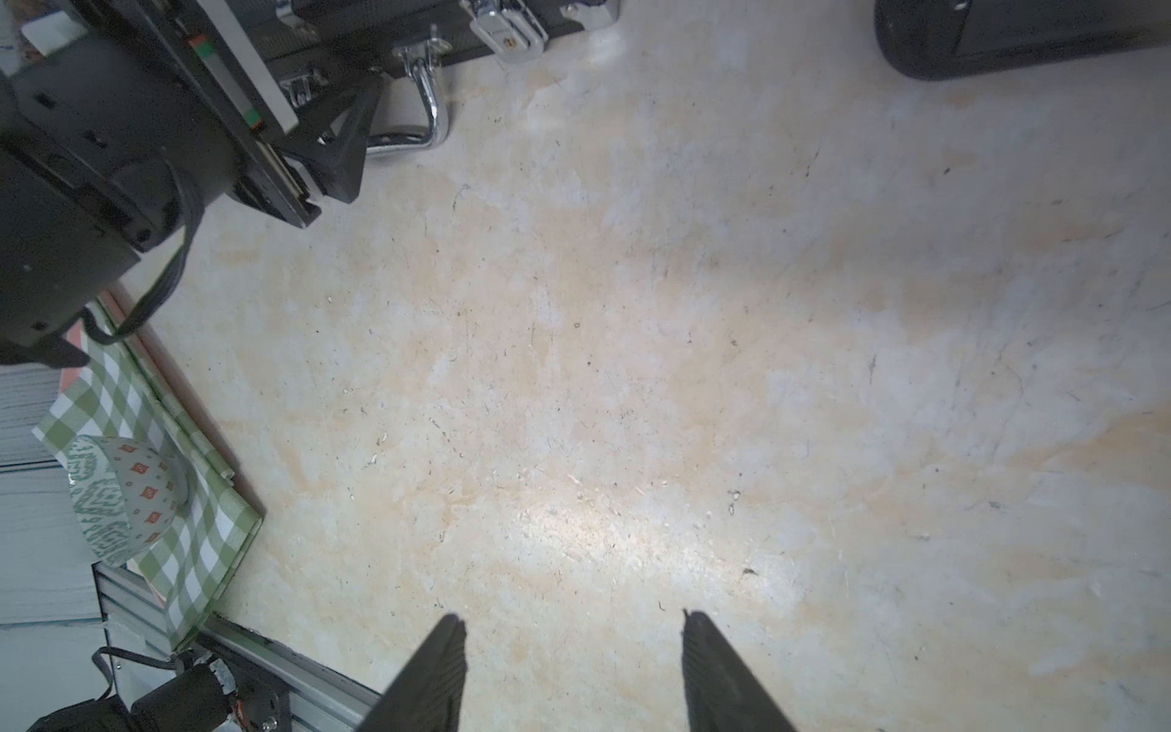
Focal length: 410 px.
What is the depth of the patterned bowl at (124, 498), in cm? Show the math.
True span ≈ 10.2 cm
Opposite edges: (120, 437), (140, 553)
Span in the image = √((140 − 120)² + (553 − 437)²) = 118 px
Distance = focal length × true span ÷ span in the image = 410 × 10.2 ÷ 118 = 35.4 cm
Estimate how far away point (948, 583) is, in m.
0.17
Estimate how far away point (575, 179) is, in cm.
21.1
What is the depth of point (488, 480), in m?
0.26
